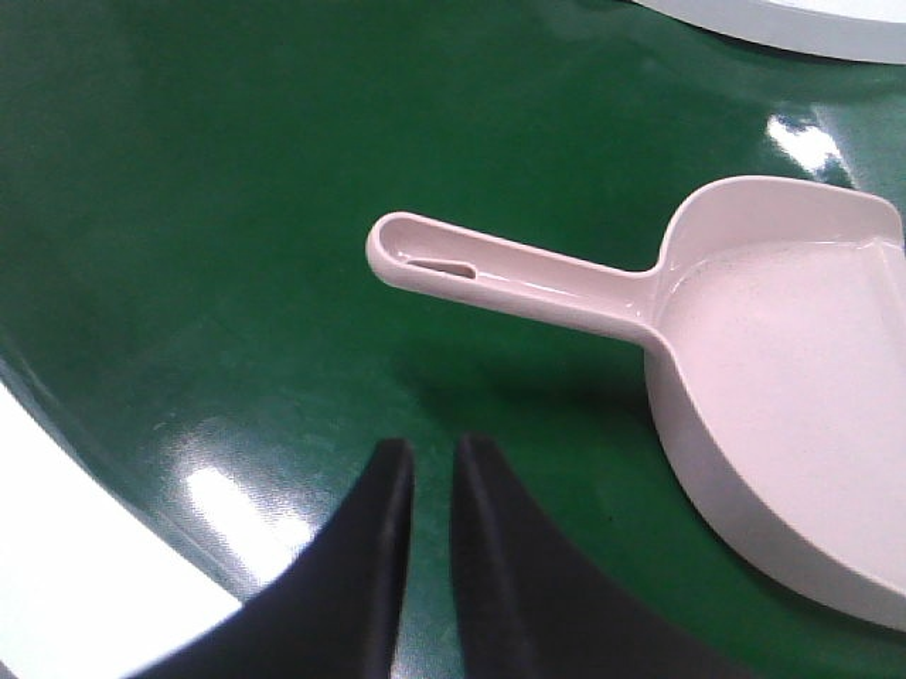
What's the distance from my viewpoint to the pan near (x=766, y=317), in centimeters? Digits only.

36.4

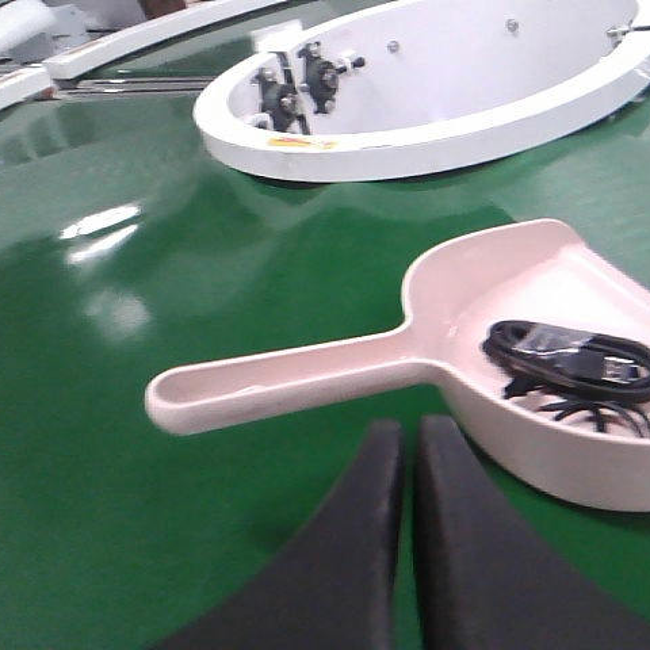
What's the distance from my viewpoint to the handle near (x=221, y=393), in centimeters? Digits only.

28.6

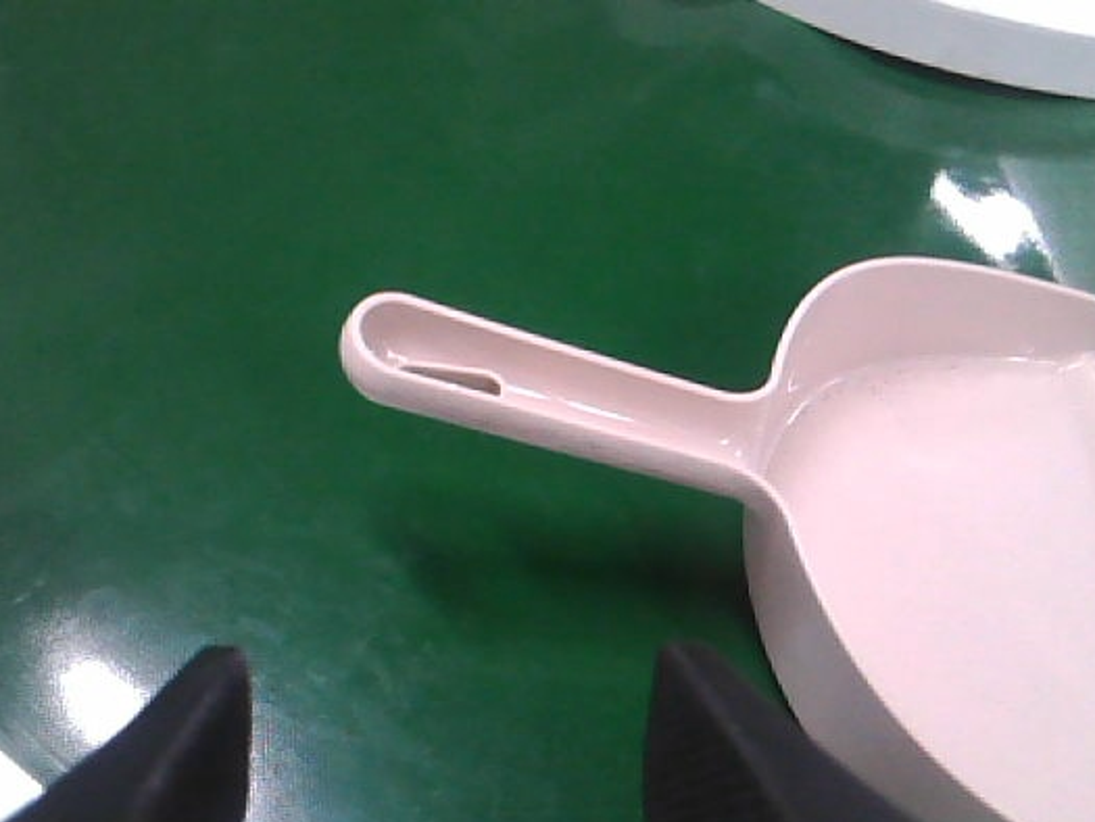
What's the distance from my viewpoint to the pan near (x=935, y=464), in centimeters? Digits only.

36.8

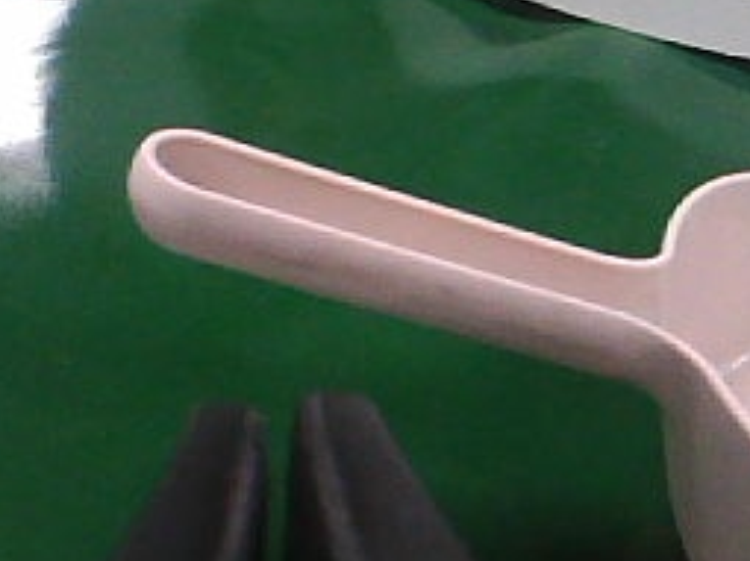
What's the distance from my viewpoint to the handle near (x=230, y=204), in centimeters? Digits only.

30.0

